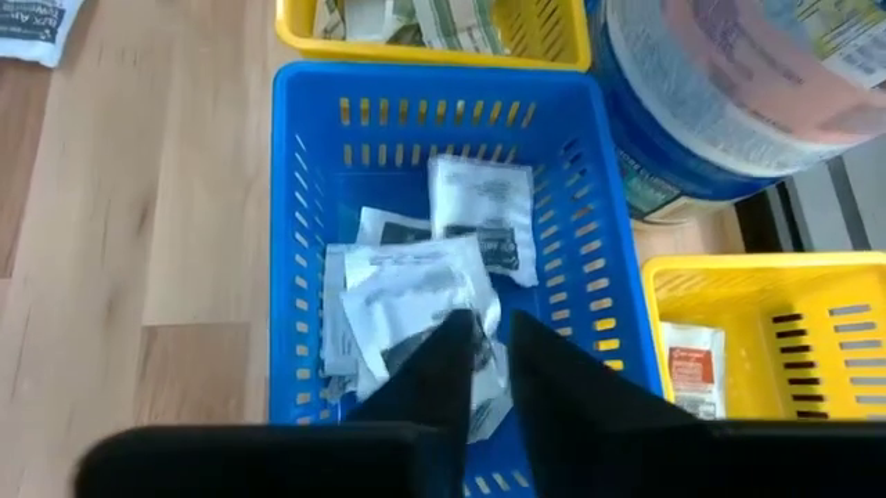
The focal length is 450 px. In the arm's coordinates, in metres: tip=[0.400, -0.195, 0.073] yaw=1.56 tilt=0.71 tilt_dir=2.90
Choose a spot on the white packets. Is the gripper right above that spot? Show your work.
White packets: at (414, 282)
Going straight down, the gripper lands at: (440, 355)
Offset right in the image ≈ -0.015 m
Offset up in the image ≈ 0.021 m
Image right, in the arm's axes = (cos(yaw), sin(yaw)) = (cos(1.56), sin(1.56)) = (0.011, 1.000)
Image up, in the arm's axes = (-sin(yaw), cos(yaw)) = (-1.000, 0.011)
Move = offset right × image right + offset up × image up = -0.015 × (0.011, 1.000) + 0.021 × (-1.000, 0.011) = (-0.021, -0.015) m
Target = tip + move = (0.400, -0.195) + (-0.021, -0.015) = (0.379, -0.210) m
Length of the move = √((-0.021)² + (-0.015)²) = 0.026 m
Lined up (within 0.02 m)? 0.026 ≥ 0.02, so no
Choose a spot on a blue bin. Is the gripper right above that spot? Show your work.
Blue bin: at (306, 208)
Going straight down, the gripper lands at: (440, 355)
Offset right in the image ≈ -0.053 m
Offset up in the image ≈ 0.043 m
Image right, in the arm's axes = (cos(yaw), sin(yaw)) = (cos(1.56), sin(1.56)) = (0.011, 1.000)
Image up, in the arm's axes = (-sin(yaw), cos(yaw)) = (-1.000, 0.011)
Move = offset right × image right + offset up × image up = -0.053 × (0.011, 1.000) + 0.043 × (-1.000, 0.011) = (-0.044, -0.053) m
Target = tip + move = (0.400, -0.195) + (-0.044, -0.053) = (0.356, -0.248) m
Length of the move = √((-0.044)² + (-0.053)²) = 0.069 m
Lined up (within 0.02 m)? 0.069 ≥ 0.02, so no
